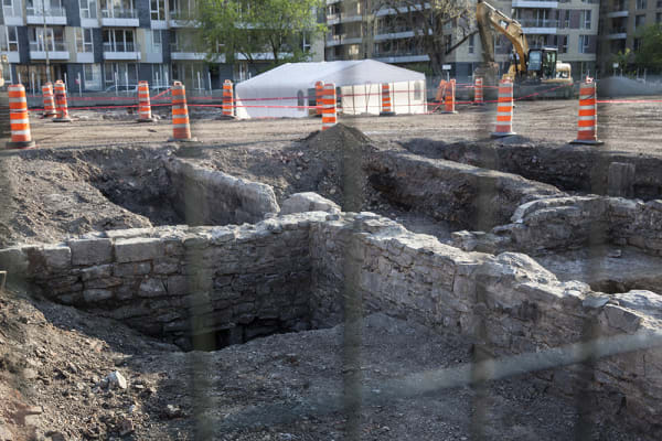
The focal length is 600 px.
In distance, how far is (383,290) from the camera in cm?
465

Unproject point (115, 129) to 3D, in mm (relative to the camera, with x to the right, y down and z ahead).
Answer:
(-4516, -1906, 12516)

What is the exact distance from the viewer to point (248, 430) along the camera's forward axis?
3.13 metres

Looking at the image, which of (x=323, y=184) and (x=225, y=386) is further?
(x=323, y=184)

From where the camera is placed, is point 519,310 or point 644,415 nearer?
point 644,415

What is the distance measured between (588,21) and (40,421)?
3185mm

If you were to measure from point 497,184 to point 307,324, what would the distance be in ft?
10.6

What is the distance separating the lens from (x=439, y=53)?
2641 centimetres

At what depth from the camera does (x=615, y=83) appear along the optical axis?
12234 millimetres

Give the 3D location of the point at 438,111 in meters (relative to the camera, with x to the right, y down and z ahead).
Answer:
(3.55, -3.59, 19.73)

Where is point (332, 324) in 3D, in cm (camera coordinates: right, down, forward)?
(2, 96, 552)

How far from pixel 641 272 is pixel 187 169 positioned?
19.0ft

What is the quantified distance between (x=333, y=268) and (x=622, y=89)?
15.0 meters

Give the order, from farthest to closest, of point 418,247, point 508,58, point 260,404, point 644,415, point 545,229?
point 508,58
point 545,229
point 418,247
point 260,404
point 644,415

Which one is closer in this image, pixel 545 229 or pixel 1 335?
pixel 1 335

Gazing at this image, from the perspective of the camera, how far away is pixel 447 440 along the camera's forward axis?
3076 mm

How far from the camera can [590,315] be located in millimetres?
3146

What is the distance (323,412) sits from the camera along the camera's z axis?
10.8 feet

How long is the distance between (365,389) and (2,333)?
88.9 inches

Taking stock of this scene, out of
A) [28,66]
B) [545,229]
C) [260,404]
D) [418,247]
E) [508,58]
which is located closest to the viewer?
[260,404]

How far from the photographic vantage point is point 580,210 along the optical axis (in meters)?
6.16

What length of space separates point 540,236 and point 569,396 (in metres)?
2.95

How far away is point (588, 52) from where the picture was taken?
2.49 meters
